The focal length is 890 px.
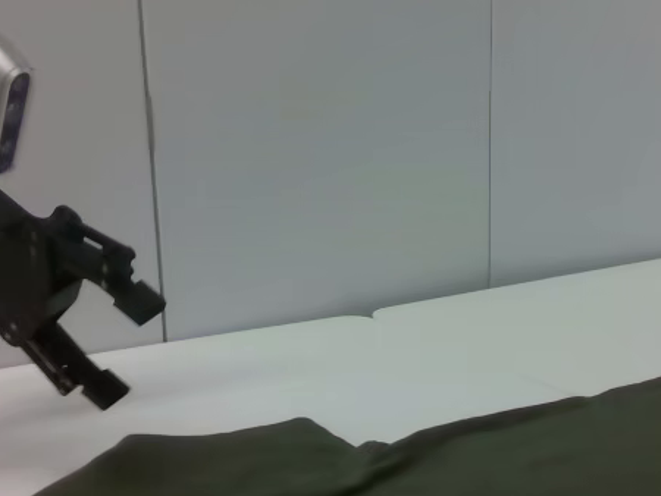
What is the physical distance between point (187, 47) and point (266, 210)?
6.58 inches

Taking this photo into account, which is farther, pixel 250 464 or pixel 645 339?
pixel 645 339

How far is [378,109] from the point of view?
0.903m

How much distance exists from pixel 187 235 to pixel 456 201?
30.6cm

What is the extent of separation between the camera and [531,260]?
1036mm

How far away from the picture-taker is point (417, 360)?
74.0 cm

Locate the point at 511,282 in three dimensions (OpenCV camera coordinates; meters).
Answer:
(0.211, 0.040, 1.026)

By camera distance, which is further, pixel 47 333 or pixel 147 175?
pixel 147 175

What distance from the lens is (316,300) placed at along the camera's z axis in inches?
35.66

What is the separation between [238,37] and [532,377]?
0.404 meters

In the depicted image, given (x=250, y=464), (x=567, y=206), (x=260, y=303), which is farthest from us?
(x=567, y=206)

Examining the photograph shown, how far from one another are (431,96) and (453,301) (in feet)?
0.719

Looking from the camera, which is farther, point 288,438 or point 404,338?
point 404,338

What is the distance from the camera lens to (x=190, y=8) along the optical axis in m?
0.797

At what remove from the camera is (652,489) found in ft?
1.560

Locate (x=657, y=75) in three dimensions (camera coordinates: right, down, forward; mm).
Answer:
(400, -211, 1076)

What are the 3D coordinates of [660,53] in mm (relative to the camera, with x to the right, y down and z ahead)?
(401, -237, 1073)

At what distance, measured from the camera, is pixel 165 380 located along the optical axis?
2.354ft

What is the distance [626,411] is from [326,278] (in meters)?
0.384

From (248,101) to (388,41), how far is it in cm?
16.3

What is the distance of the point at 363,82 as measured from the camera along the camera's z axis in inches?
35.07

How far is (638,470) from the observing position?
50.0cm

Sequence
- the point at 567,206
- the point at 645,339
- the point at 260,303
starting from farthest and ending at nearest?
1. the point at 567,206
2. the point at 260,303
3. the point at 645,339
